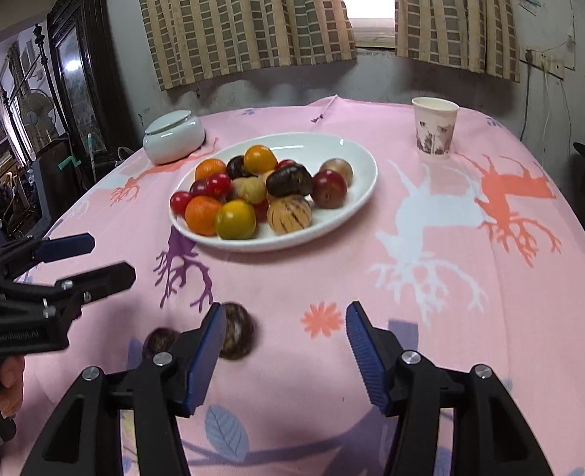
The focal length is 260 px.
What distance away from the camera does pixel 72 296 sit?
3.68 inches

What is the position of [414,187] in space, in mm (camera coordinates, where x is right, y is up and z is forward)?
(149, 63, 289)

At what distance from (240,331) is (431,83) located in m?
1.040

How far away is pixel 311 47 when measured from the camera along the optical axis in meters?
0.736

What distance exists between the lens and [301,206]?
0.230 metres

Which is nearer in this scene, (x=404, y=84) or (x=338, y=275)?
(x=338, y=275)

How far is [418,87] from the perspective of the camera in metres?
0.787

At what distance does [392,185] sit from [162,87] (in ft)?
4.049

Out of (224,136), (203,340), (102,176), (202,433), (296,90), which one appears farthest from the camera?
(102,176)

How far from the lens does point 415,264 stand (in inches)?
8.24

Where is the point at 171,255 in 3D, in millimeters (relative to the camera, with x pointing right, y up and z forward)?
(-133, -19, 264)

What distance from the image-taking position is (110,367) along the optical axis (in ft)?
0.566

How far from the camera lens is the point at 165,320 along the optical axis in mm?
207

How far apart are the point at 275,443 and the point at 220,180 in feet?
0.814

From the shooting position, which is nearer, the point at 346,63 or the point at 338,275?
the point at 338,275

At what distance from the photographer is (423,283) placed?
194 millimetres

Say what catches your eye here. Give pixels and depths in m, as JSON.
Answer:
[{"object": "tan fruit", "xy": [251, 190], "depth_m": 0.240}]

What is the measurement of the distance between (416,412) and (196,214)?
24.9cm
